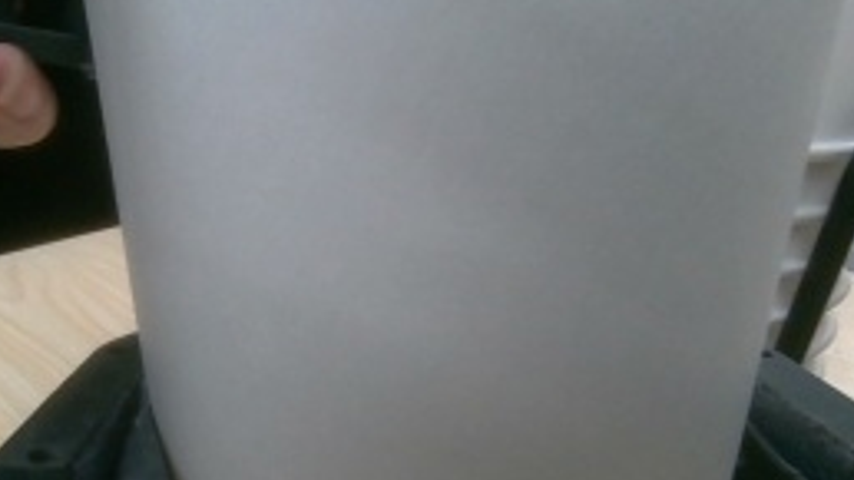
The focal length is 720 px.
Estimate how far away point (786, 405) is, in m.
0.066
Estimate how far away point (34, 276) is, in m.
0.425
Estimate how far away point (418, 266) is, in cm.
4.5
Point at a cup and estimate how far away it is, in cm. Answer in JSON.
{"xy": [461, 124], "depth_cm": 4.1}
